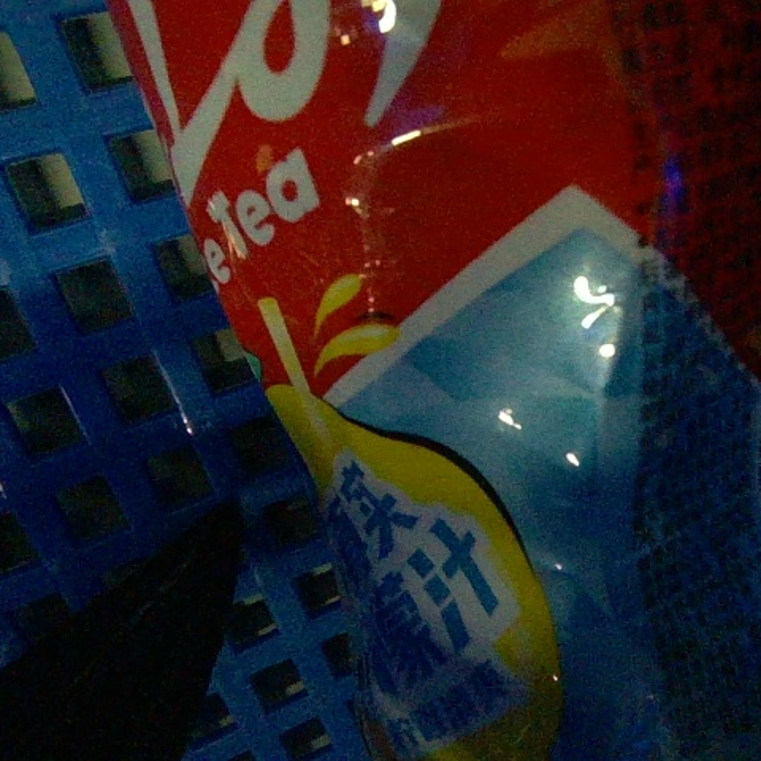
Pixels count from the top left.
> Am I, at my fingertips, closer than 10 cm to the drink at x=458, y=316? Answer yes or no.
yes
